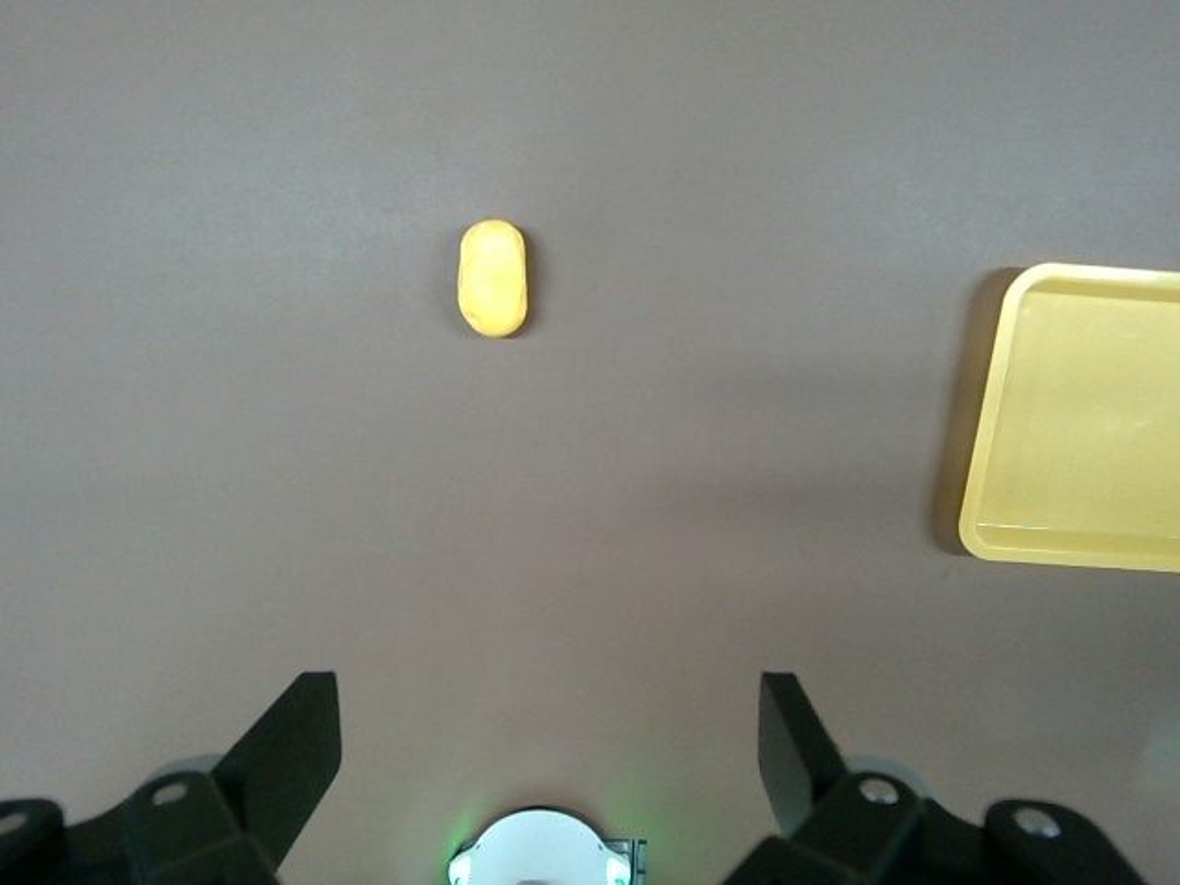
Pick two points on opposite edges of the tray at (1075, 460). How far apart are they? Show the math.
Physical size ≈ 26.2 cm
Edges: (1068, 563), (1087, 266)
Apparent size = sqrt((1087 - 1068)^2 + (563 - 266)^2) = 298 px
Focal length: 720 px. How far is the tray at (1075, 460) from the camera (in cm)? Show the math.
Distance = focal length * physical size / apparent size = 720 * 26.2 / 298 = 63.3 cm
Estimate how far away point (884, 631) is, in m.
0.674
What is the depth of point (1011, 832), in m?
0.095
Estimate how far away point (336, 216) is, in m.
0.594
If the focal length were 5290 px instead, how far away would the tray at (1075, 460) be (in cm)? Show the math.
Distance = focal length * physical size / apparent size = 5290 * 26.2 / 298 = 465.1 cm
